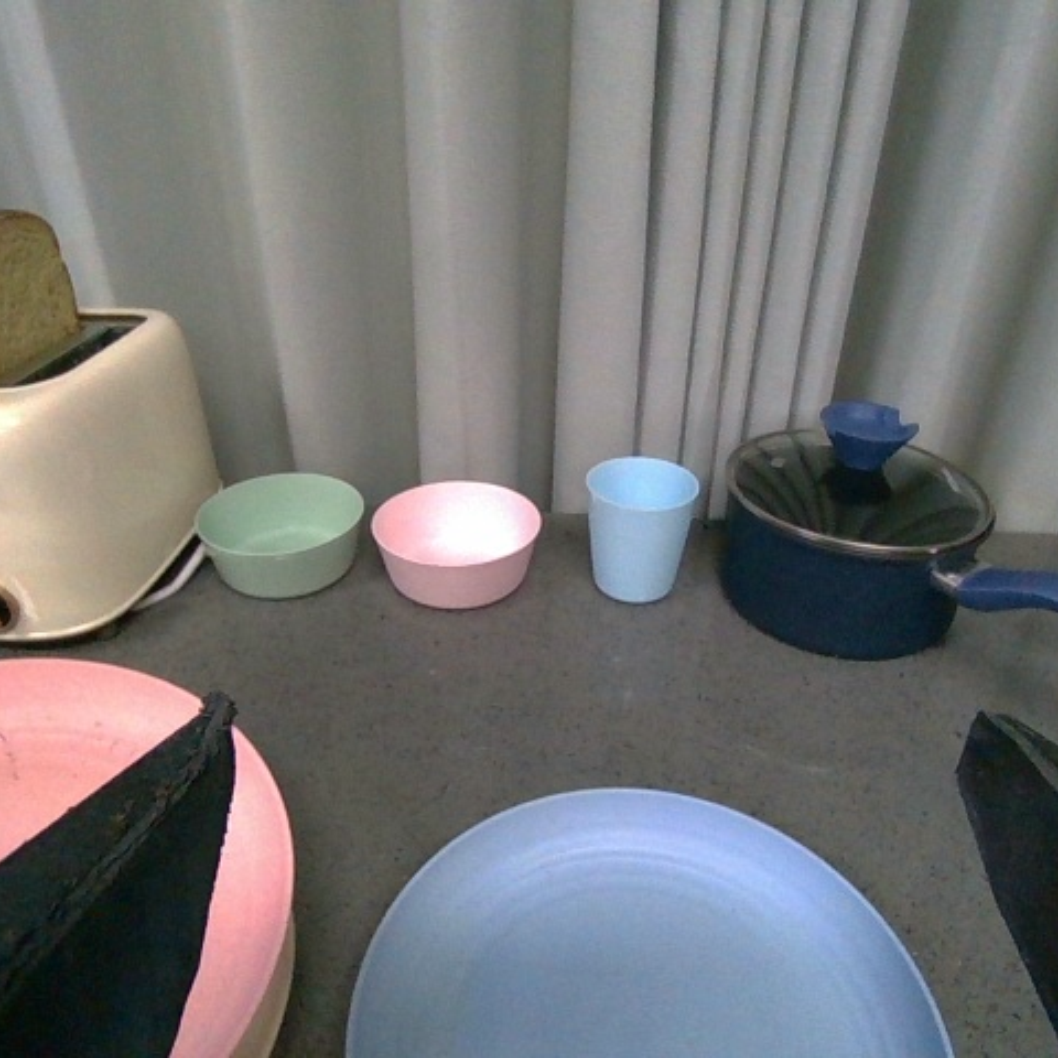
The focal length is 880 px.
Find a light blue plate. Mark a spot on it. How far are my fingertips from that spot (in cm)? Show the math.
Where the fingertips would meet: pixel (587, 736), depth ≈ 10.0 cm
Light blue plate: pixel (598, 924), depth ≈ 38.3 cm
Forward = object depth - fingertip depth = 38.3 - 10.0 = 28.3 cm
Right of the fingertips ≈ 2.7 cm
Down from the fingertips ≈ 14.6 cm
Straight-line distance = √(forward² + right² + down²) = √(28.3² + 2.7² + 14.6²) = 32.0 cm
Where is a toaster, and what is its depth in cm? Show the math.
Position in the image: (45, 494)
Edges: (20, 381), (105, 624)
Apparent size = √((105 - 20)² + (624 - 381)²) = 257 px
True size ≈ 15.6 cm
Depth = focal length · true size / apparent size = 880 · 15.6 / 257 = 53.4 cm
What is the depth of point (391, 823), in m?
0.442
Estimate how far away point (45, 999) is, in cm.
6.6
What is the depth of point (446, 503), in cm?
67.1
